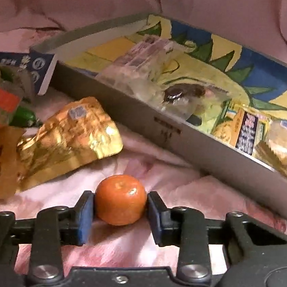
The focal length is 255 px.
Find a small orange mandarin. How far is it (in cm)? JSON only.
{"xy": [120, 204], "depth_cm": 13.3}
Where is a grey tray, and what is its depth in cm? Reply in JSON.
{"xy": [151, 120], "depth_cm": 19.5}
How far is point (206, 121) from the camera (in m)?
0.232
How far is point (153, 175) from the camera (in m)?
0.188
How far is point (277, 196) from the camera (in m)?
0.151
